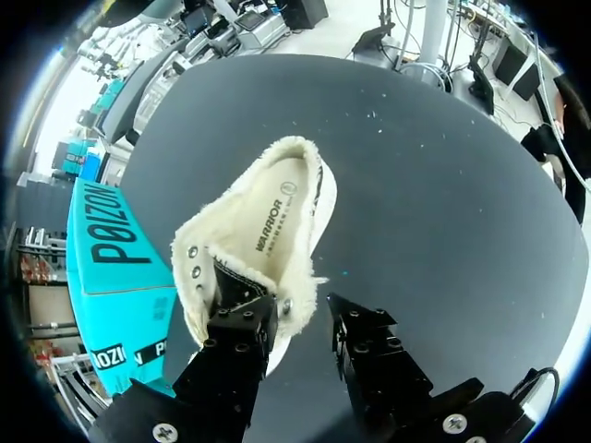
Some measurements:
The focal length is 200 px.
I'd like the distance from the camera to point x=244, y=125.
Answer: ~23.4 centimeters
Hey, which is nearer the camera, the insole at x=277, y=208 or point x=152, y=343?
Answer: the insole at x=277, y=208
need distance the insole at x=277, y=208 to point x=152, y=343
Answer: ~31.0 centimeters
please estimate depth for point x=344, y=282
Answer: ~17.7 centimeters
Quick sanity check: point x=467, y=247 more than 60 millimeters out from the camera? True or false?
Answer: true
